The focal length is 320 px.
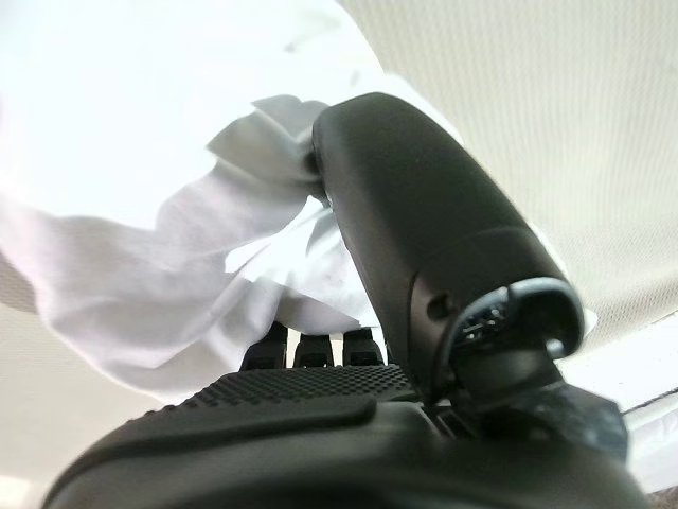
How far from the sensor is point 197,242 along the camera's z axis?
0.134m

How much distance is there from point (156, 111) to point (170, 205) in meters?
0.034

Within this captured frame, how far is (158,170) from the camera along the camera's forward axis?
0.124 meters

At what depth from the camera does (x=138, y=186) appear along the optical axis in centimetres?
12.6

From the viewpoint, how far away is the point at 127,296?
14.2 centimetres

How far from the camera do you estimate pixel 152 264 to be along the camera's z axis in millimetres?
137

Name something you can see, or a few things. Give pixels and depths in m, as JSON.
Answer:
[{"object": "white cloth", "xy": [128, 244], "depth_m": 0.134}]

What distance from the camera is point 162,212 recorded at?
0.130 m

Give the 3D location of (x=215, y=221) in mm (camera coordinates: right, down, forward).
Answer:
(-48, -11, 130)

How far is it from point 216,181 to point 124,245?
0.048 meters

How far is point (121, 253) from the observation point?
0.442 ft

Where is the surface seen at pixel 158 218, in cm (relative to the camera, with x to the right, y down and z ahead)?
(-7.1, -1.2, 13.1)

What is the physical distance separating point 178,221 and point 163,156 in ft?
0.083

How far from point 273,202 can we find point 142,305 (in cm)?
7.6

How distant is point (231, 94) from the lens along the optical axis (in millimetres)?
117
